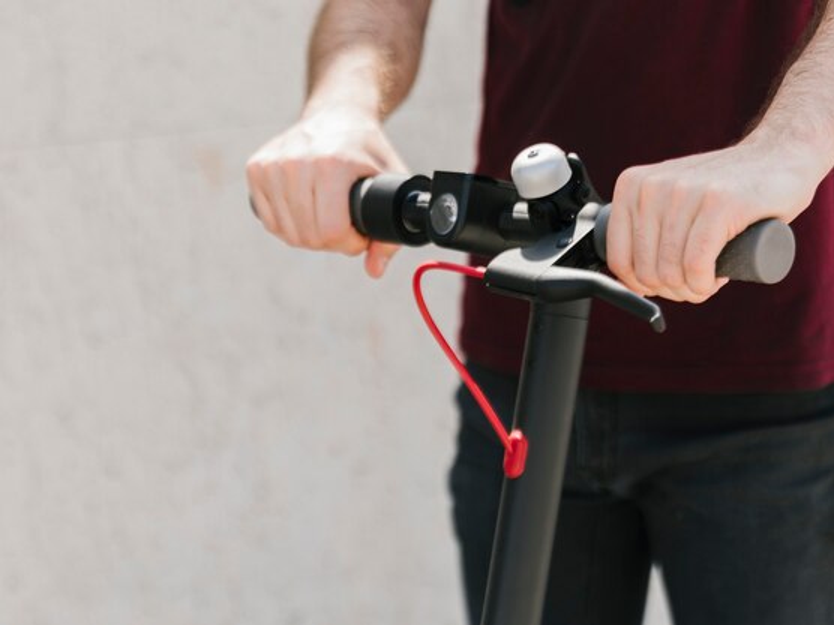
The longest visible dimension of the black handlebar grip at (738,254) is 0.12 m.
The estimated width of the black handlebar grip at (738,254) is 0.03 m.
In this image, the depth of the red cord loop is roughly 1.30 m.
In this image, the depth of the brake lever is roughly 1.20 m.
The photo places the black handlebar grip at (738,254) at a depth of 1.21 m.
